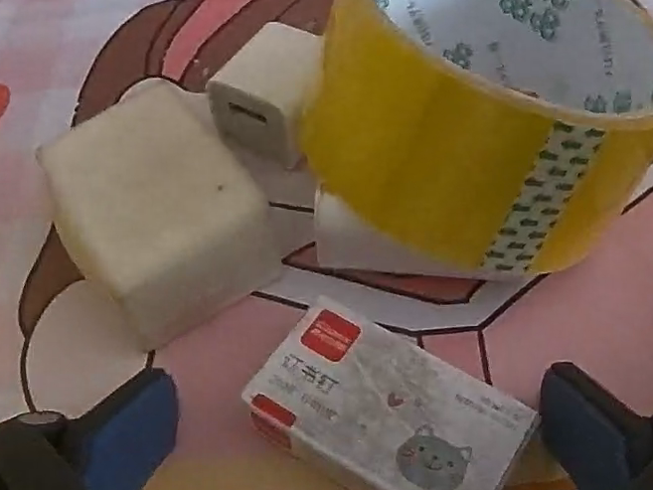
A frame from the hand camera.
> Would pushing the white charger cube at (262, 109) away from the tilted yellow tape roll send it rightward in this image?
no
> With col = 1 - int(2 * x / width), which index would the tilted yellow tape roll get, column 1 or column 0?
column 0
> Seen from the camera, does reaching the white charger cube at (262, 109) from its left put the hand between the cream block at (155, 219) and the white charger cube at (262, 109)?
yes
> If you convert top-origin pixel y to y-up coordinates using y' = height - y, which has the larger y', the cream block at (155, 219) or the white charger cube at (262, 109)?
the white charger cube
